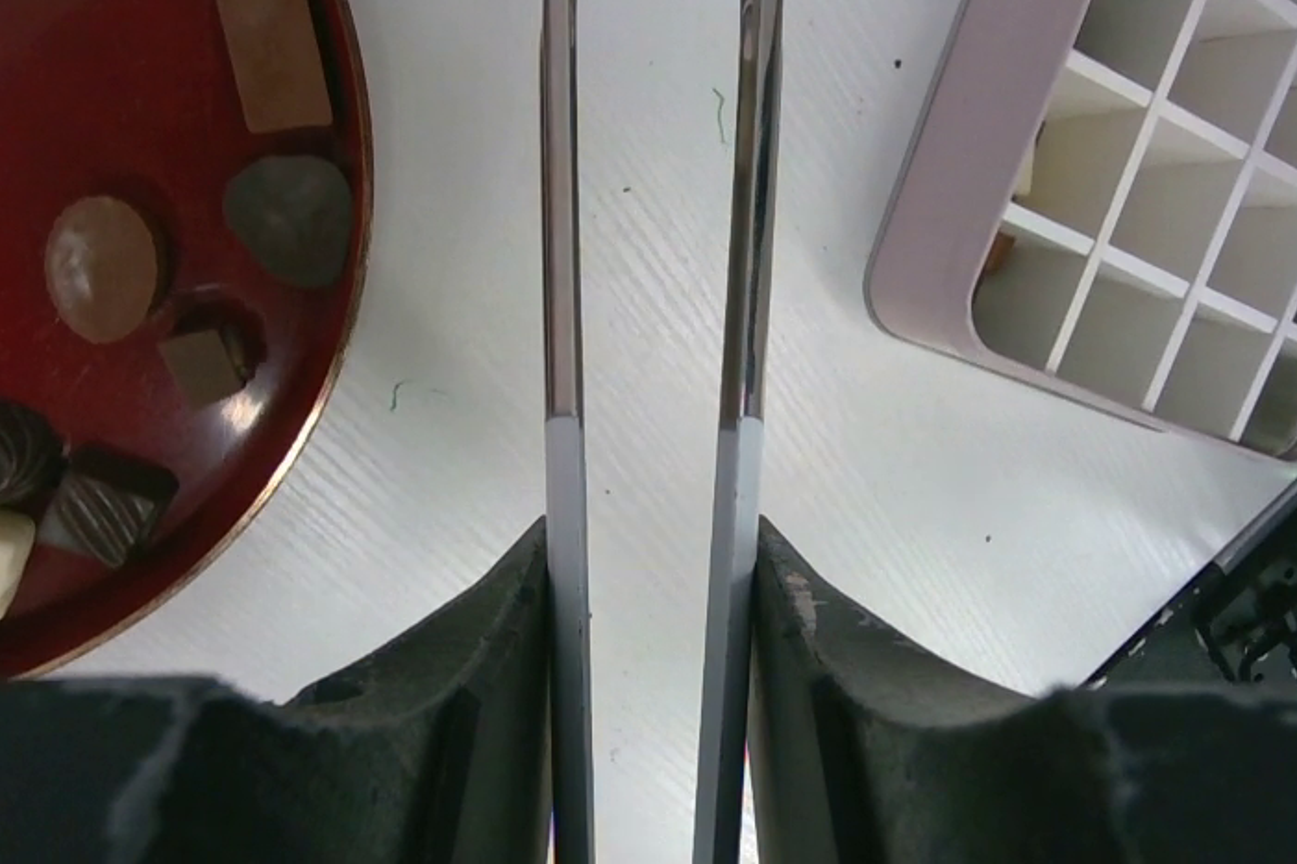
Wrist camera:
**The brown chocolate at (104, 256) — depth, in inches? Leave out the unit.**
7.8

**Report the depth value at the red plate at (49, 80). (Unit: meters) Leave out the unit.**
0.201

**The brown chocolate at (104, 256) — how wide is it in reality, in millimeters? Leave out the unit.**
27

